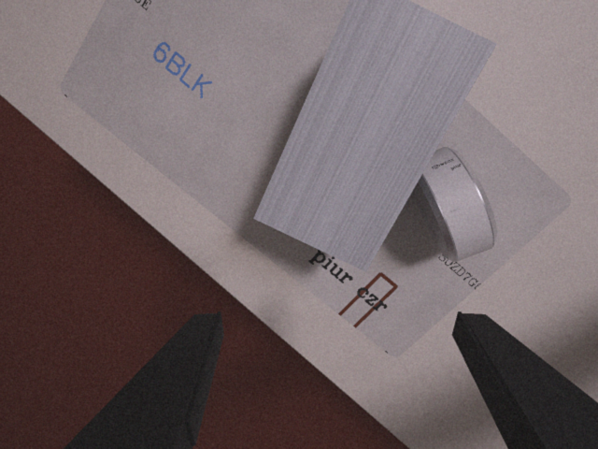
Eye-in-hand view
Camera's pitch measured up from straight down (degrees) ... 17 degrees
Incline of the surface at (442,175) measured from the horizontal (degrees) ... 47 degrees
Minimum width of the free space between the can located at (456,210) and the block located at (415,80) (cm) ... 0.6 cm
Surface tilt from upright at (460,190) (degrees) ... 64 degrees
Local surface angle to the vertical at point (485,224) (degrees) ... 77 degrees
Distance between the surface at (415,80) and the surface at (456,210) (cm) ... 9.1 cm
